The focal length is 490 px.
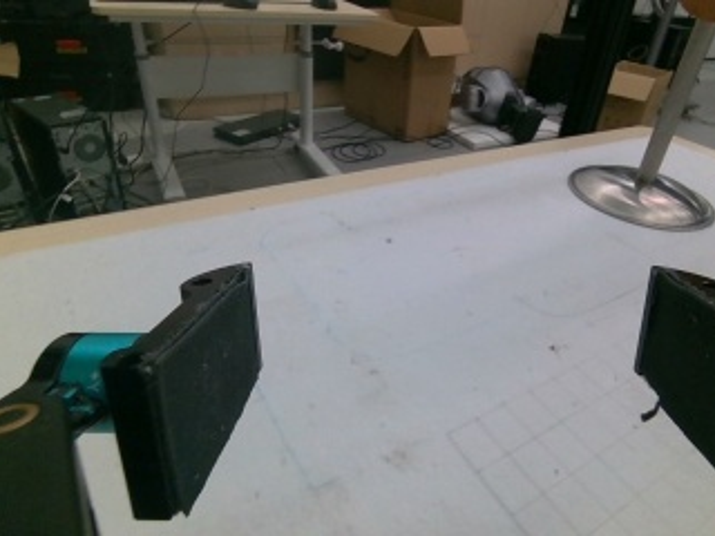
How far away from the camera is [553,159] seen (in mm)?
566

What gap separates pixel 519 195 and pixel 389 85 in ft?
6.676

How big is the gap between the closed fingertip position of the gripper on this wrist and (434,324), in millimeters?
204

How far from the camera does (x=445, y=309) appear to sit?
1.067 ft

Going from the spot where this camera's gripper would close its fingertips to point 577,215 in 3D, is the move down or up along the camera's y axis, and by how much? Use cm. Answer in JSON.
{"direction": "up", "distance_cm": 5.8}

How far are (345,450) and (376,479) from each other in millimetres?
21

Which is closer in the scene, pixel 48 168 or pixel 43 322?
pixel 43 322

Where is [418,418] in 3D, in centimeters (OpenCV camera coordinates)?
(3.3, 7.9, 25.1)

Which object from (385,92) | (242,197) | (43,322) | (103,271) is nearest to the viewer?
(43,322)

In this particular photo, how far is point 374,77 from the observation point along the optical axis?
241.1 centimetres

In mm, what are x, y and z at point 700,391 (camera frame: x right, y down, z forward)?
(60, 22, 79)

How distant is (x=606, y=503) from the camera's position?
0.213m

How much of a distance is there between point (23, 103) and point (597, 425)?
1801mm

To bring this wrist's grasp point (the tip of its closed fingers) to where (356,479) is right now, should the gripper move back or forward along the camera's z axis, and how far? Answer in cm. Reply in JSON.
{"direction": "forward", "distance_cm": 11.0}

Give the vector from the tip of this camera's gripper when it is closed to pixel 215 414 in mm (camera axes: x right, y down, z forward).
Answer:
(-43, 17, -28)

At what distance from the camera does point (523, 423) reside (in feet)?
0.817

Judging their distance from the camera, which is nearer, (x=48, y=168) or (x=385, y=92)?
(x=48, y=168)

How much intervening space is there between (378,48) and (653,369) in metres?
2.336

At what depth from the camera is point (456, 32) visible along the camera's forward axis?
7.115ft

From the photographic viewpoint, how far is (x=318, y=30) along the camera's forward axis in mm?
2372

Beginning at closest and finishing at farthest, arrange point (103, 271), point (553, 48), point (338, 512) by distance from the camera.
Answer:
point (338, 512) < point (103, 271) < point (553, 48)

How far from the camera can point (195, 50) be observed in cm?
216.6

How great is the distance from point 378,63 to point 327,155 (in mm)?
554

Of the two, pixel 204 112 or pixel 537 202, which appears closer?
pixel 537 202

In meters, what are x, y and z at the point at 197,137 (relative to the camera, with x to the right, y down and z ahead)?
(-0.734, -0.607, 2.320)

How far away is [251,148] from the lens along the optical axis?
7.308 ft

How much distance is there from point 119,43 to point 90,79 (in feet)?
0.744
